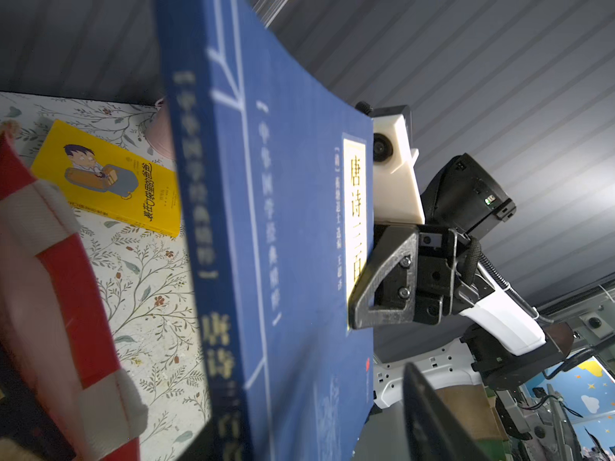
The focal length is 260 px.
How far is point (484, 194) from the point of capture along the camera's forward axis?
0.207 meters

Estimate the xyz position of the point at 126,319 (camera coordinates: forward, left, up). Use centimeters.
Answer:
(40.2, 26.1, -12.2)

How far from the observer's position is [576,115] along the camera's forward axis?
19.92 inches

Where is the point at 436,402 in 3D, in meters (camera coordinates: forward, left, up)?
(0.064, -0.033, -0.042)

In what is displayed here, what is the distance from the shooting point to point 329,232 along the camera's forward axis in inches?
3.83

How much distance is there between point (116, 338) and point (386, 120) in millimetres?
435

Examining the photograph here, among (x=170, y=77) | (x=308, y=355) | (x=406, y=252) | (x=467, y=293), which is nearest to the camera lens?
(x=170, y=77)

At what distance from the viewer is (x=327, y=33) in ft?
2.043

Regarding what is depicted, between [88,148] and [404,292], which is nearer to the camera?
[404,292]

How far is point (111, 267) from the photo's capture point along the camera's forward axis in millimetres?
425

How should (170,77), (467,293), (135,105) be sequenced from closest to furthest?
1. (170,77)
2. (467,293)
3. (135,105)

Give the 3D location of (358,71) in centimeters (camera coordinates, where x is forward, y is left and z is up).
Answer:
(62.5, -12.8, 36.4)

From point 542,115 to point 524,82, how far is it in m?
0.079

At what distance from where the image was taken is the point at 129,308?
412 mm

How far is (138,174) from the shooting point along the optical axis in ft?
1.743

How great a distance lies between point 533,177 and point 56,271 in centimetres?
81.0

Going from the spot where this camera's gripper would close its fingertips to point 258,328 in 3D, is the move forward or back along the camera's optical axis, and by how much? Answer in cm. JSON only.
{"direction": "back", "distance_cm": 3.6}

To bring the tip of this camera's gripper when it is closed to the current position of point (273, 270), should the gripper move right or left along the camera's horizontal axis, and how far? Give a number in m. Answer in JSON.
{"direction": "left", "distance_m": 0.017}

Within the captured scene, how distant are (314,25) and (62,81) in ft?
1.702

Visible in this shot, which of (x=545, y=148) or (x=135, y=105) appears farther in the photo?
(x=135, y=105)

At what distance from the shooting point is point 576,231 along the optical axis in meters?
0.567

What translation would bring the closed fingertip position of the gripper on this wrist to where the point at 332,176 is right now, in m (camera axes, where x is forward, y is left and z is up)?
(0.002, -0.001, 0.070)

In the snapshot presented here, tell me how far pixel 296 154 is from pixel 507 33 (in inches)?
27.98

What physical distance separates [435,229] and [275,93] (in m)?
0.151

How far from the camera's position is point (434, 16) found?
54.2 cm

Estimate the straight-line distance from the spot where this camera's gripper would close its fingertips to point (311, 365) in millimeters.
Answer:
13

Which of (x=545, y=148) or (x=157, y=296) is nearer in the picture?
(x=157, y=296)
